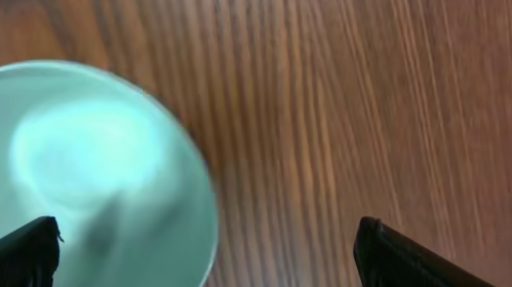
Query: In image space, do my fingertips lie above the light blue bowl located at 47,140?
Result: Nope.
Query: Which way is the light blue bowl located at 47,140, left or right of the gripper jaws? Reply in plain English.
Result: The light blue bowl located at 47,140 lies to the gripper's left.
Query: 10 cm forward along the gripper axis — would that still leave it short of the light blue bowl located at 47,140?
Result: nope
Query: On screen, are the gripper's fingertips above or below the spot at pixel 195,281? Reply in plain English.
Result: The gripper's fingertips appear above the spot at pixel 195,281 in the picture.
